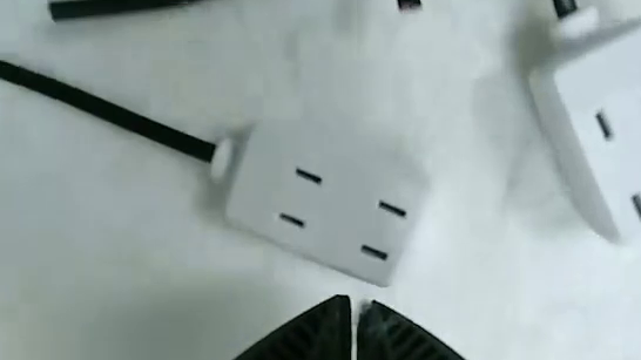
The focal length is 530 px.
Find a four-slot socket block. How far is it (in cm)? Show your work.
Location: (324, 206)
Edges: (236, 155), (413, 225)
Size in the image = sqrt((413 - 236)^2 + (225 - 155)^2) = 190 px
Physical size: about 5.6 cm
Distance from the camera = focal length * physical size / size in the image = 530 * 5.6 / 190 = 15.6 cm
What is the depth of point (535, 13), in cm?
14.4
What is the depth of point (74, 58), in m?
0.156
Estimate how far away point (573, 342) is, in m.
0.161
